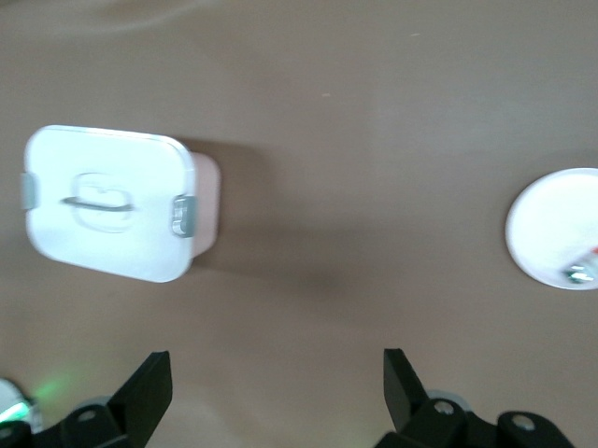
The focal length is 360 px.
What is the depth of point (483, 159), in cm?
57.3
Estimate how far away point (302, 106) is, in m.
0.640
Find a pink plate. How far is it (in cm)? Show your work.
Position in the image: (542, 234)
Edges: (551, 173), (551, 286)
Span in pixels = 286 − 173 = 113 px
Actual span ≈ 17.6 cm
Distance from the camera = focal length × actual span ÷ span in pixels = 360 × 17.6 ÷ 113 = 56.1 cm
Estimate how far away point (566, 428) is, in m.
0.598
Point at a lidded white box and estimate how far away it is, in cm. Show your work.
Position in the image: (104, 243)
Edges: (21, 192), (218, 216)
Span in pixels = √((218 − 21)² + (216 − 192)²) = 198 px
Actual span ≈ 34.5 cm
Distance from the camera = focal length × actual span ÷ span in pixels = 360 × 34.5 ÷ 198 = 62.7 cm
